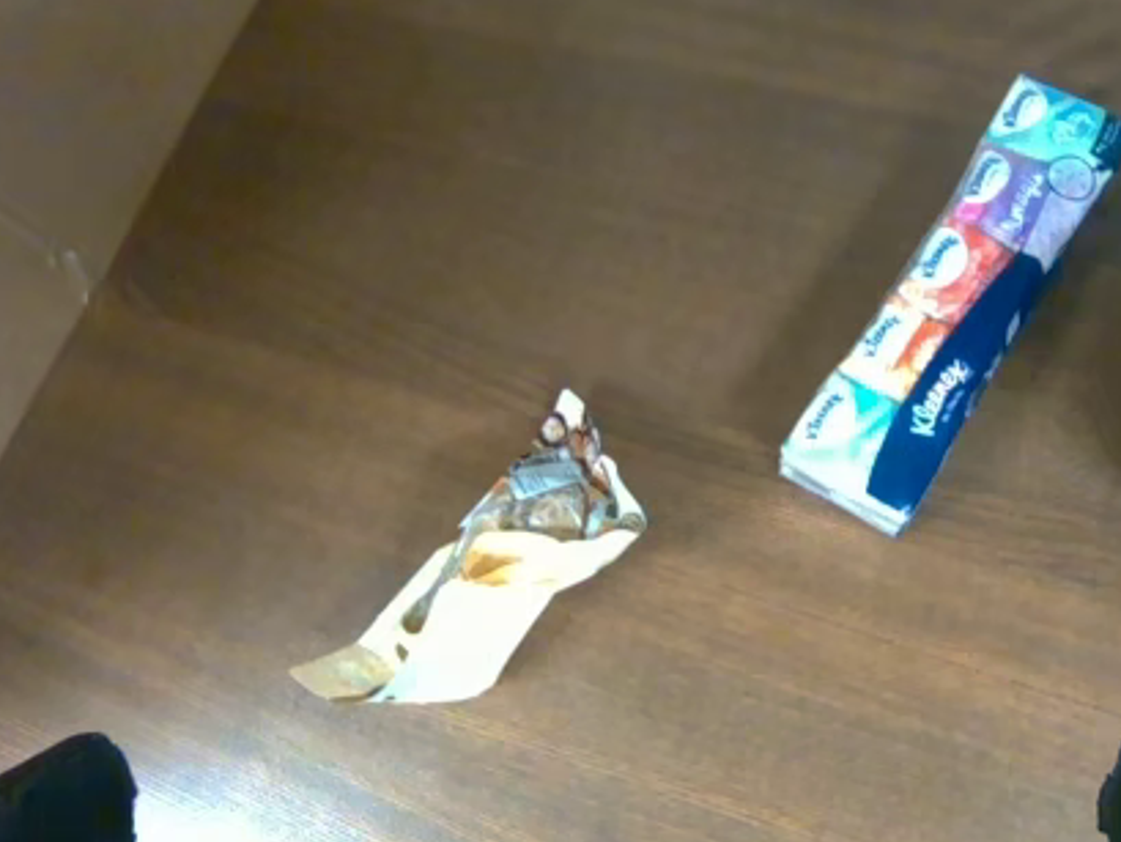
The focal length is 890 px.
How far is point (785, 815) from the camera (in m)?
0.456
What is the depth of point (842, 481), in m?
0.453
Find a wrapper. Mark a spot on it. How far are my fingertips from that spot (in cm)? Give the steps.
Where the fingertips would meet: pixel (651, 784), depth ≈ 9.5 cm
Wrapper: pixel (557, 519), depth ≈ 45.0 cm
Ahead = object depth - fingertip depth = 45.0 - 9.5 = 35.5 cm
Right of the fingertips ≈ -5.1 cm
Down from the fingertips ≈ -0.8 cm
Total distance = √(ahead² + right² + down²) = √(35.5² + (-5.1)² + (-0.8)²) = 35.9 cm
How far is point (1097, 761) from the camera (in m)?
0.445
